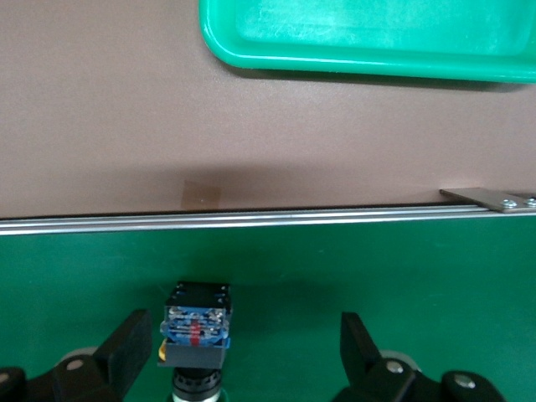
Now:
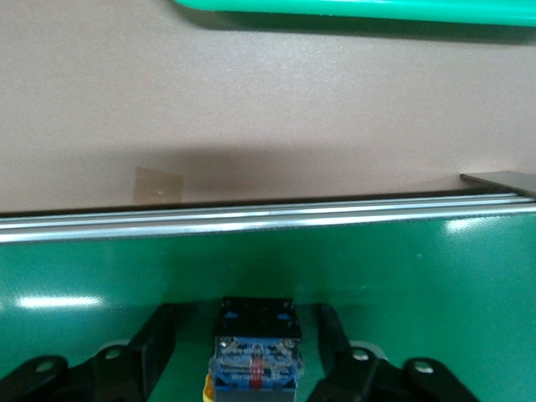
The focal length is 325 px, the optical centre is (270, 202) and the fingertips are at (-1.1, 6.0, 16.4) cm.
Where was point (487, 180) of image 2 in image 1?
[458, 194]
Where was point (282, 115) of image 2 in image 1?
[299, 142]
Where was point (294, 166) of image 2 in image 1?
[307, 181]
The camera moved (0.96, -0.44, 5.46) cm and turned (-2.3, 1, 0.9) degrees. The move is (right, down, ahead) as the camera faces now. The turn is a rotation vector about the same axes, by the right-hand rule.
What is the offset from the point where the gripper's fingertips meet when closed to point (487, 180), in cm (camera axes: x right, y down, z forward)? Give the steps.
In image 1: (458, 194)
Lens distortion: small
Corrected for the turn = (458, 194) rotated by (2.3, -1, -0.9) degrees = (451, 178)
Disparity in x = 451 - 487 = -36 px
Pixels from centre = 451 - 270 = 181 px
Depth = (focal length * move right - pixels from centre * move ahead) / disparity = (325 * 0.96 - 181 * 5.46) / (-36) = (312 - 988.26) / (-36) = -676.26 / (-36) = 18.8 cm
Right of the camera = (x - centre x) * depth / focal length = (487 - 270) * 18.8 / 325 = 12.6 cm
Down from the camera = (y - centre y) * depth / focal length = (180 - 202) * 18.8 / 325 = -1.3 cm
From the fingertips = (right, down, depth) - fingertips = (12.6, -1.3, 18.8) - (-1.1, 6.0, 16.4) = (13.7, -7.3, 2.4) cm
Between the fingers? no
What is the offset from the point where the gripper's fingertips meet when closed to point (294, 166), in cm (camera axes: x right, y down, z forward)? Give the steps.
In image 1: (307, 181)
Lens distortion: small
Corrected for the turn = (307, 181) rotated by (2.3, -1, -0.9) degrees = (301, 167)
Disparity in x = 301 - 294 = 7 px, too small to triangulate
Estimated depth ≈ 19.9 cm
Right of the camera = (x - centre x) * depth / focal length = (294 - 270) * 19.9 / 325 = 1.5 cm
Down from the camera = (y - centre y) * depth / focal length = (166 - 202) * 19.9 / 325 = -2.2 cm
From the fingertips = (right, down, depth) - fingertips = (1.5, -2.2, 19.9) - (-1.1, 6.0, 16.4) = (2.6, -8.2, 3.5) cm
Between the fingers? no
